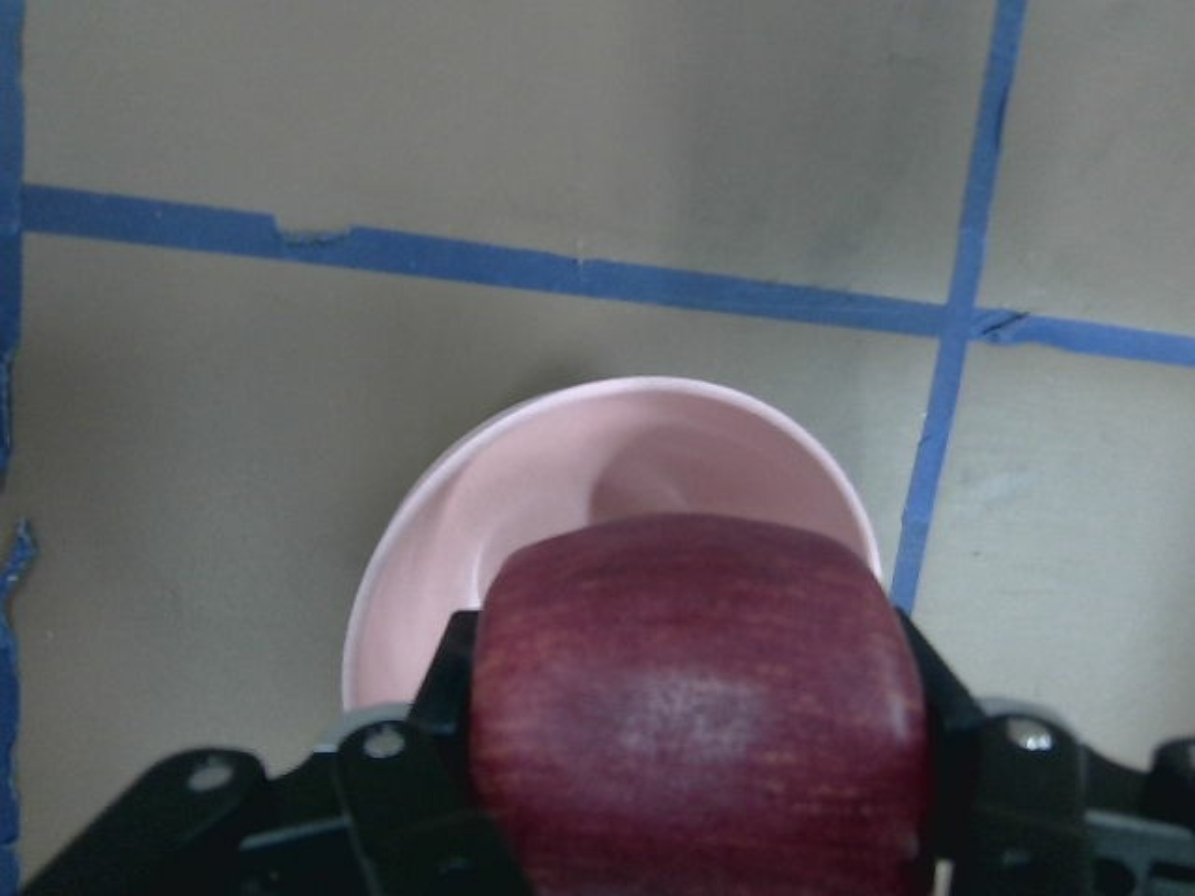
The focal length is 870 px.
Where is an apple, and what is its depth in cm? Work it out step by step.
Position in the image: (699, 708)
Edges: (471, 704), (923, 704)
Size in the image = 923 − 471 = 452 px
True size ≈ 6.2 cm
Distance from the camera = focal length × true size / size in the image = 870 × 6.2 / 452 = 11.9 cm
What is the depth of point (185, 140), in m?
0.188
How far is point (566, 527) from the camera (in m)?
0.230
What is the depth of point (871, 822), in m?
0.109
